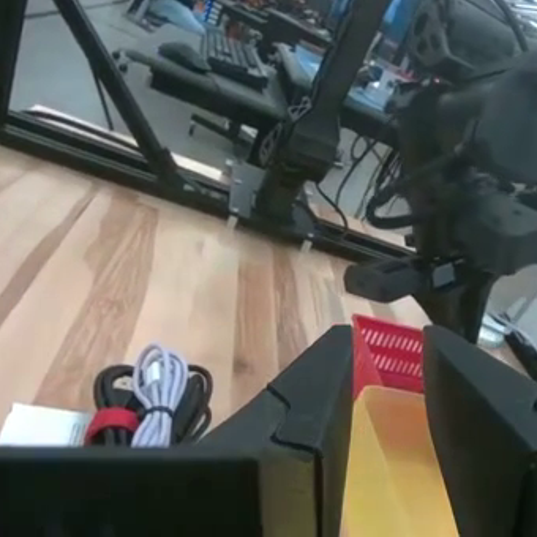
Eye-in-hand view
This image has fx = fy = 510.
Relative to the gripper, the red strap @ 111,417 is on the left.
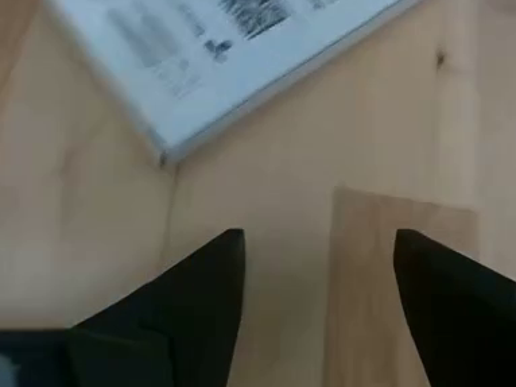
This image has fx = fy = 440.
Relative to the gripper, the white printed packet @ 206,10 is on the left.
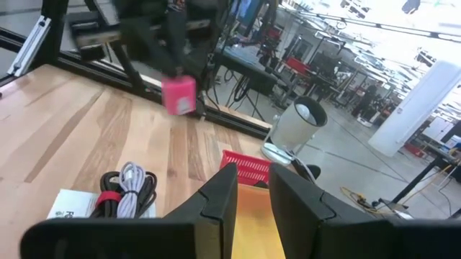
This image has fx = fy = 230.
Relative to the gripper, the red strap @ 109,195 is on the left.
